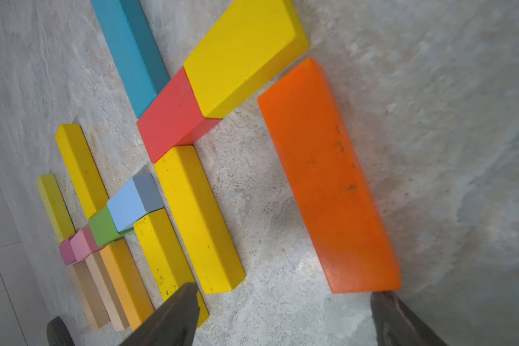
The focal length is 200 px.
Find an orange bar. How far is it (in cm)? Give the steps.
Location: (327, 177)
Opposite edges: (286, 75), (370, 291)
Size in pixels = √((370 - 286)² + (291 - 75)²) = 232 px
Physical size ≈ 8.9 cm
Depth = focal length × physical size / size in pixels = 200 × 8.9 / 232 = 7.7 cm
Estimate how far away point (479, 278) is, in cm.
7.7
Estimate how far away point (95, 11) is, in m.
0.141
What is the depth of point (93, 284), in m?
0.291
